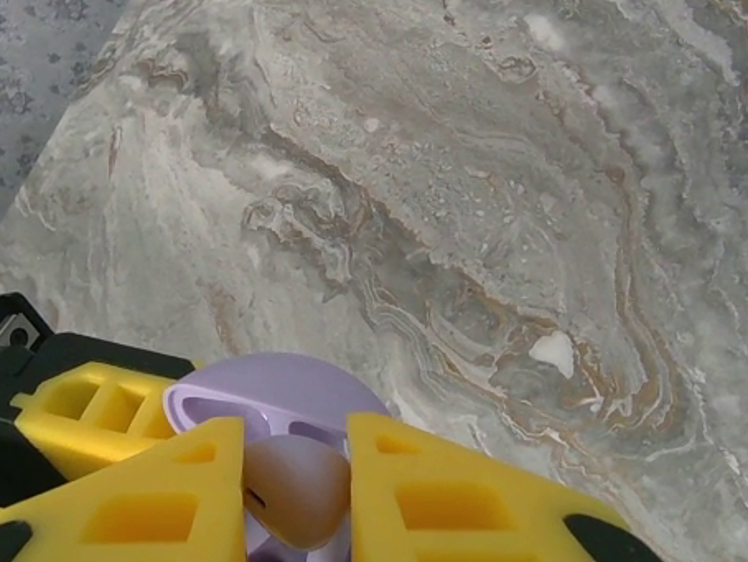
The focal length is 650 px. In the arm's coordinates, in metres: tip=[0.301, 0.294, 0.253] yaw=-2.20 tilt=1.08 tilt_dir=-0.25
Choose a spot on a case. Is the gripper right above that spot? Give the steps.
Case: at (272, 389)
Going straight down, the gripper lands at: (296, 448)
Error right in the picture ~ -0.008 m
Error up in the picture ~ 0.011 m
Picture right, in the arm's axes = (cos(yaw), sin(yaw)) = (cos(-2.20), sin(-2.20)) = (-0.589, -0.808)
Picture up, in the arm's axes = (-sin(yaw), cos(yaw)) = (0.808, -0.589)
Move = error right * picture right + error up * picture up = -0.008 * (-0.589, -0.808) + 0.011 * (0.808, -0.589) = (0.014, 0.000) m
Target = tip + move = (0.301, 0.294) + (0.014, 0.000) = (0.315, 0.294) m
Distance to move = sqrt(0.014**2 + 0.000**2) = 0.014 m
Lined up (within 0.02 m)? 0.014 < 0.02, so yes
